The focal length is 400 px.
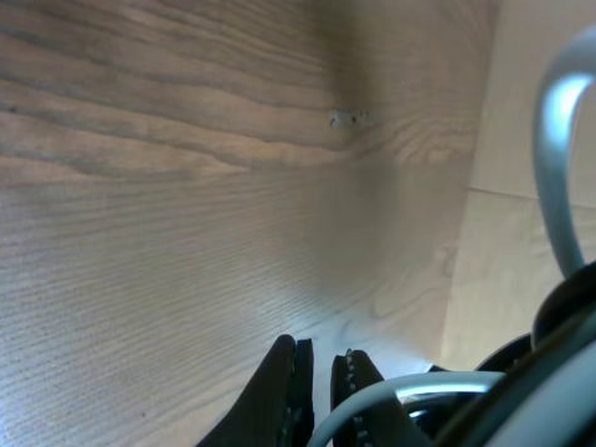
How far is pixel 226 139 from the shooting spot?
266 millimetres

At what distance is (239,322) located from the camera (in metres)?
0.31

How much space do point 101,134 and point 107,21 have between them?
5.2cm

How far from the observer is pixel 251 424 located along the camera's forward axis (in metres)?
0.06

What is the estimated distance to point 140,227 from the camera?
0.23 meters

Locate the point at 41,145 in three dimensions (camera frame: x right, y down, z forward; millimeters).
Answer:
(-112, -34, 183)

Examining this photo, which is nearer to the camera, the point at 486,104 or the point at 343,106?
the point at 343,106

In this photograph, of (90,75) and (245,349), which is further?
(245,349)

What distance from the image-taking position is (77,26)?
0.18m

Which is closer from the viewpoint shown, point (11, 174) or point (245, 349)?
point (11, 174)

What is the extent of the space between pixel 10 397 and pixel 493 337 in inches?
33.03

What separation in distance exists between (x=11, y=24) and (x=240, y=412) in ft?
0.59

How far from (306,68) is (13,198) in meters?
0.22

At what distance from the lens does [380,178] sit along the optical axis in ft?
1.51

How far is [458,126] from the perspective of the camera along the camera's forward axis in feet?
2.19

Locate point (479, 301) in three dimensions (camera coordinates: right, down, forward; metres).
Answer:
(0.383, 0.163, 0.822)

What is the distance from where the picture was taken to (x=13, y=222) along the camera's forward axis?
18.0 centimetres
